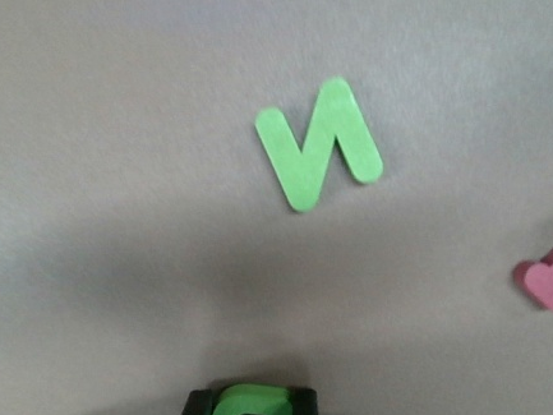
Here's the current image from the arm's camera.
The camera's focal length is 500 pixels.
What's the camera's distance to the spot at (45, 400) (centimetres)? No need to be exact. around 16 centimetres
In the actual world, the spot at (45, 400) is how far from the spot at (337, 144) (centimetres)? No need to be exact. around 13 centimetres
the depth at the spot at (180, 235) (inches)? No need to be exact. around 6 inches
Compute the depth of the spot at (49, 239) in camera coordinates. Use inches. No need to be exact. around 6 inches
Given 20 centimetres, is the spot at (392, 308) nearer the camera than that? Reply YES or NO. YES
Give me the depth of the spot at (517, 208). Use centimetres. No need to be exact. around 15 centimetres
